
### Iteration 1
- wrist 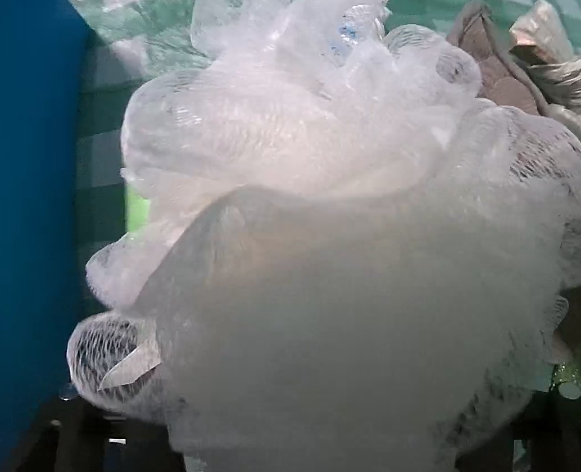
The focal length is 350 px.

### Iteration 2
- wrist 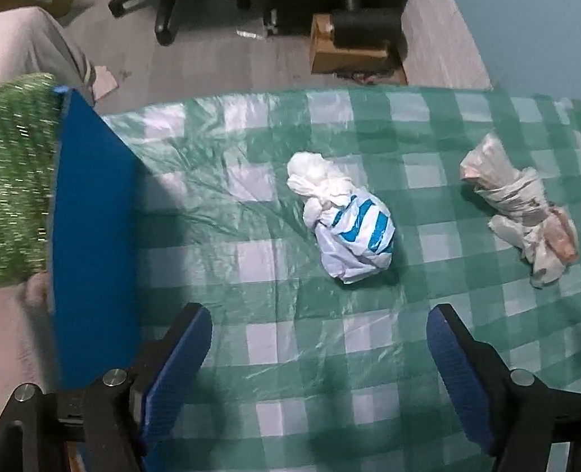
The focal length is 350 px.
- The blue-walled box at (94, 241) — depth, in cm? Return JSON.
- {"estimate_cm": 18}
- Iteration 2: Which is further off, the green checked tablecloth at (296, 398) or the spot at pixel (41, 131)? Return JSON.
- {"estimate": "green checked tablecloth at (296, 398)"}
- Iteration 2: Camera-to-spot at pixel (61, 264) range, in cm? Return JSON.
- {"estimate_cm": 15}
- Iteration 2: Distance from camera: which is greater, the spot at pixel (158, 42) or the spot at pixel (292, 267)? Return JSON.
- {"estimate": "spot at pixel (158, 42)"}
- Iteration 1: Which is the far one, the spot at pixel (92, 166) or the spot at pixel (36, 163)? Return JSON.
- {"estimate": "spot at pixel (92, 166)"}
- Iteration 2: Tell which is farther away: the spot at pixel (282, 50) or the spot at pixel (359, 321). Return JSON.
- {"estimate": "spot at pixel (282, 50)"}
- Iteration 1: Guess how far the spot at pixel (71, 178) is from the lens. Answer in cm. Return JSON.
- {"estimate_cm": 16}
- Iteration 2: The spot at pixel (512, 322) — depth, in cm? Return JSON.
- {"estimate_cm": 24}
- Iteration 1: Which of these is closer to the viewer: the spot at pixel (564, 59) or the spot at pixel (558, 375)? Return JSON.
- {"estimate": "spot at pixel (564, 59)"}
